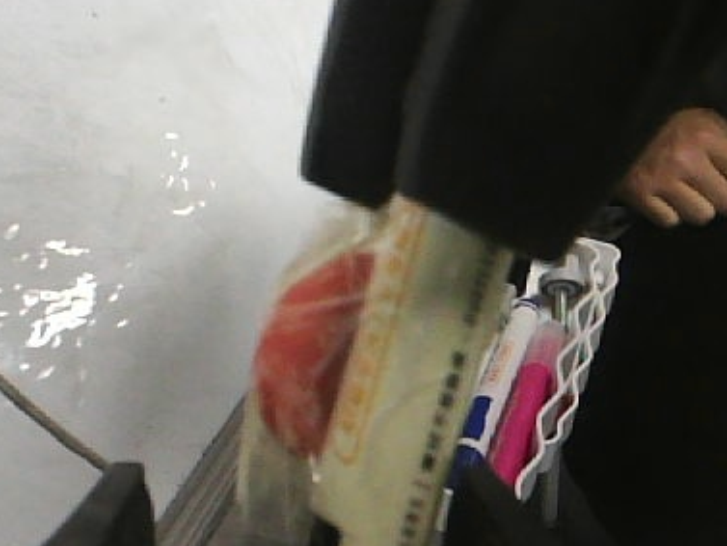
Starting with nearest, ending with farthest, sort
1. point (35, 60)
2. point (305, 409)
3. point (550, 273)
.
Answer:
point (305, 409)
point (35, 60)
point (550, 273)

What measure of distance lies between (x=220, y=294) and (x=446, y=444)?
5.84 inches

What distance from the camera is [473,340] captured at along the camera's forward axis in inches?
4.23

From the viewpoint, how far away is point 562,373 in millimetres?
487

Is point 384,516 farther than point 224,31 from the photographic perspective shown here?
No

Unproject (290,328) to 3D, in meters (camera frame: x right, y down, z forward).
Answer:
(-0.009, 0.007, 0.121)

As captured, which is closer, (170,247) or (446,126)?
(446,126)

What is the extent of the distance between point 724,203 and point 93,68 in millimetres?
630

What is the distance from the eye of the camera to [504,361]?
19.45 inches

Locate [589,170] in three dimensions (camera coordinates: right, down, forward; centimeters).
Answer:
(2.3, -1.0, 9.8)

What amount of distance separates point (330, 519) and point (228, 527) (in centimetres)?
11.1

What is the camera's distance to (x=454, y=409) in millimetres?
108

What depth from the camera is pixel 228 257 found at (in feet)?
0.839

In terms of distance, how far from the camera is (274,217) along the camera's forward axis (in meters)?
0.275

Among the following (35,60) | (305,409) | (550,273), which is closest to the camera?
(305,409)

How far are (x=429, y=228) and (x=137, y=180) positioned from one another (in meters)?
0.154

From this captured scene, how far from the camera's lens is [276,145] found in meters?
0.288

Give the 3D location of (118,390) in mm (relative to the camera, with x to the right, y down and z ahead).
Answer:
(-56, 27, 215)

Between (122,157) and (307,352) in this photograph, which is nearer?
(307,352)

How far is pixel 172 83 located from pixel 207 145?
0.79 inches

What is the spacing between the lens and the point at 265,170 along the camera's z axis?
28.0cm

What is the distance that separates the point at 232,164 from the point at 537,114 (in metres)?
0.184

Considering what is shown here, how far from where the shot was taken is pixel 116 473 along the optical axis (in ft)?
0.336
